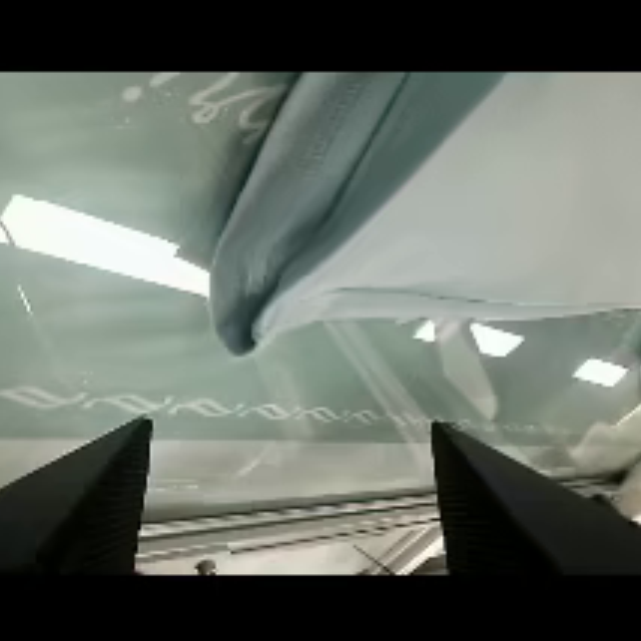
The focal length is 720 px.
Prompt: Do you think the surface at (459, 363) or the surface at (40, 492) is closer to the camera?
Response: the surface at (40, 492)

Prompt: Judging from the image, how far is the surface at (7, 226) from the surface at (55, 501) in millimetres?
Response: 101mm

Prompt: How distant is the surface at (40, 492) from the surface at (615, 172) in millimetres?
Response: 267mm

Prompt: camera distance: the surface at (627, 151) less than the surface at (55, 501)? Answer yes or no.
Response: no

Prompt: the depth at the surface at (7, 226) in millimetres?
Response: 163mm

Prompt: If I drew a straight line from the surface at (627, 151) to the surface at (459, 363), how long would it be in millimetres?
Response: 124mm

Prompt: Of the surface at (271, 160) and the surface at (615, 172), which has the smaller depth?
Response: the surface at (271, 160)

